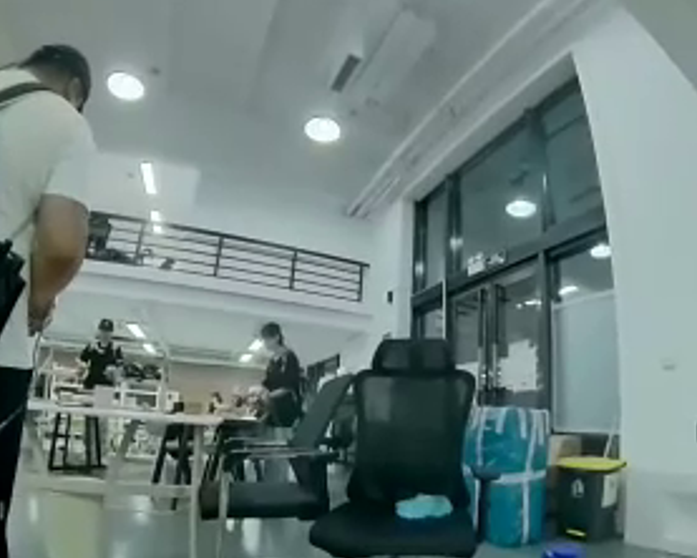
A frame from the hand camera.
(1) Looking at this photo, would you say the surface at [149, 488] is nearer to the camera than the surface at [423, 240]? Answer yes or no.
Solution: yes
(2) Distance between the surface at [423, 240] and the surface at [290, 209] please
Roughly is fine.
Solution: 7 ft
(3) How far is the surface at [509, 189] from me, looking through this camera? Roughly is fine.
Solution: 14 ft
(4) Measure how much further back the surface at [325, 119] is relative to the surface at [668, 260]. Roughly is fine.
Solution: 9 ft
(5) Calculate the distance from the surface at [149, 488] to the surface at [172, 89]. Roughly is fine.
Solution: 16 ft
(6) How far is the surface at [172, 89] from me, looking through this camera? Roughly is fine.
Solution: 16 ft
